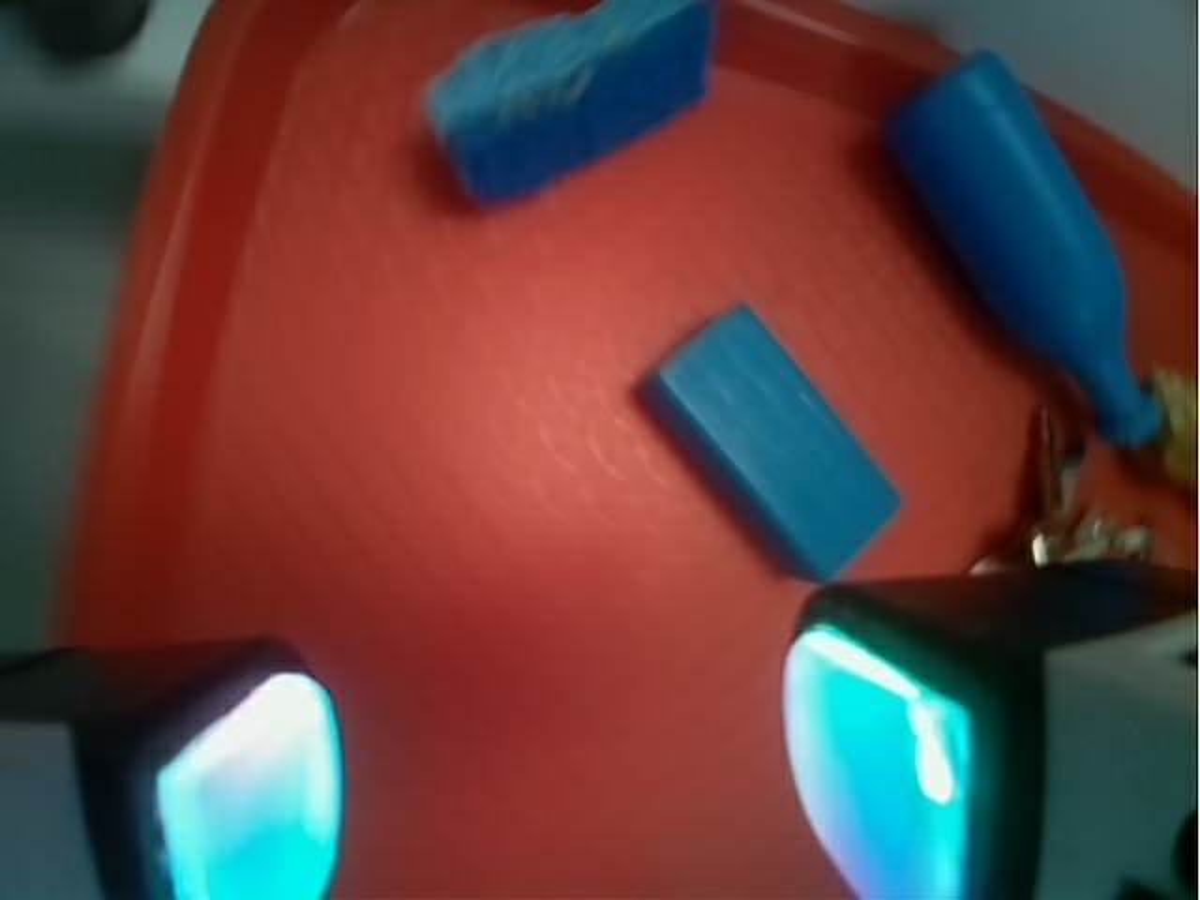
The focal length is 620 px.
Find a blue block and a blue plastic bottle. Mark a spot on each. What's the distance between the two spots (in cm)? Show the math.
Blue block: at (773, 437), depth: about 13.9 cm
Blue plastic bottle: at (1022, 207), depth: about 14.6 cm
Offset across the image: about 9.0 cm
Depth offset = 14.6 - 13.9 = 0.7 cm
Distance = sqrt(offset across the image^2 + depth offset^2) = sqrt(9.0^2 + 0.7^2) = 9.0 cm
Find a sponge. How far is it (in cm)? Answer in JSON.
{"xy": [570, 92], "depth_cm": 13.0}
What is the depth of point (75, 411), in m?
0.135
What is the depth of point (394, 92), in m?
0.147
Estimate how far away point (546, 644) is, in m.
0.145
